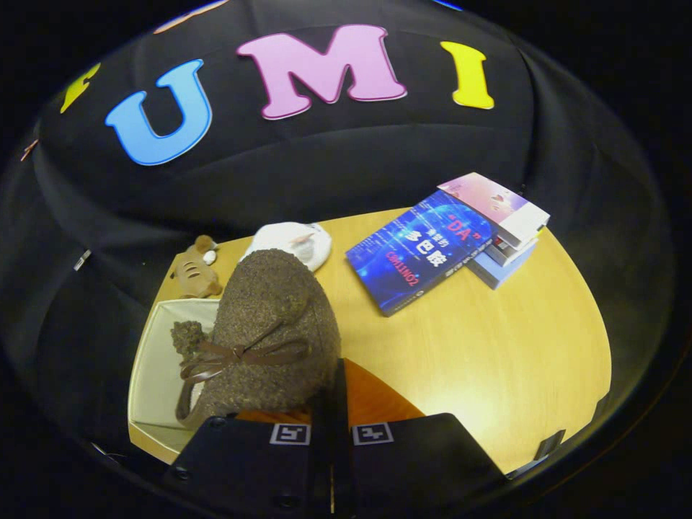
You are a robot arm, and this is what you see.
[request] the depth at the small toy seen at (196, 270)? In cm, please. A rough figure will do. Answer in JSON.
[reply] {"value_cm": 52}
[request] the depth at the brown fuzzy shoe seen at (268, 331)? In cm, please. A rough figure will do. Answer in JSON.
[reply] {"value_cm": 11}
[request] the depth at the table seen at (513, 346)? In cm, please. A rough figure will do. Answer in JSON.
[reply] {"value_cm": 31}
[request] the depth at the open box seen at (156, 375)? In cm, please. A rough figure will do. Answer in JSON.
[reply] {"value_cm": 25}
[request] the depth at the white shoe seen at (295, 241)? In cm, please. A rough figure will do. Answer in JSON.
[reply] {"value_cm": 42}
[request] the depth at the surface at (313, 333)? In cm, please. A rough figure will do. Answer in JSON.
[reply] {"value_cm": 13}
